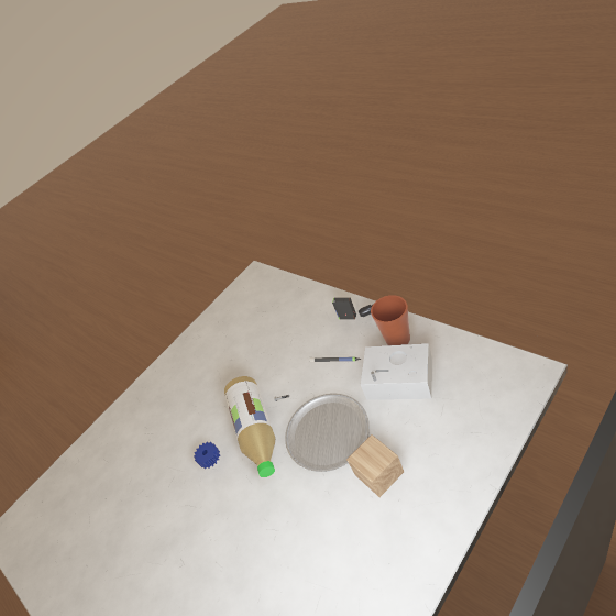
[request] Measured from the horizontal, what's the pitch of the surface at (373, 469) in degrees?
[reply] 1 degree.
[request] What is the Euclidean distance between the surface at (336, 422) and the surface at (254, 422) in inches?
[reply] 6 inches.
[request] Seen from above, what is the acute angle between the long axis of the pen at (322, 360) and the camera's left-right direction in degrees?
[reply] 13 degrees.
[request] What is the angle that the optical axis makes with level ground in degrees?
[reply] 43 degrees.
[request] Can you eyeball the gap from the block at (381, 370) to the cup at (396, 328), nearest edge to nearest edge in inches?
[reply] 1 inch.
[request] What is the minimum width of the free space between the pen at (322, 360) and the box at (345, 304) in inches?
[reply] 4 inches.
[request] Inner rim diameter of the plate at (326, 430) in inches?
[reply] 6 inches.
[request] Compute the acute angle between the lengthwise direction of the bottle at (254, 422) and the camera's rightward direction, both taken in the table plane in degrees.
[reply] 70 degrees.
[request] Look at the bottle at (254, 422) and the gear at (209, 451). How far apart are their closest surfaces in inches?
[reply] 2 inches.
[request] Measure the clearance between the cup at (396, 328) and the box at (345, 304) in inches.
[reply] 3 inches.
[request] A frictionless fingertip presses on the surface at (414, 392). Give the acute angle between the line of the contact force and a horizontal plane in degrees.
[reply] 0 degrees.
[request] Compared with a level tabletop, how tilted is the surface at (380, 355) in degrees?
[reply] 0 degrees.
